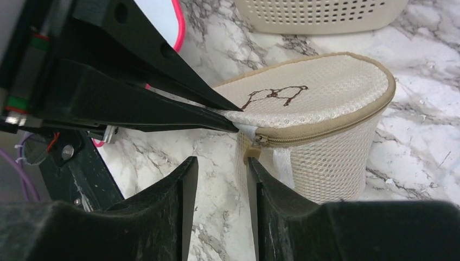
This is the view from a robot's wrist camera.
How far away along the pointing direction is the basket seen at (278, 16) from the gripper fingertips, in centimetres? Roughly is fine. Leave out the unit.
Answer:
25
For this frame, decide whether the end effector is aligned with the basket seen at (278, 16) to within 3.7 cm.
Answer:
no
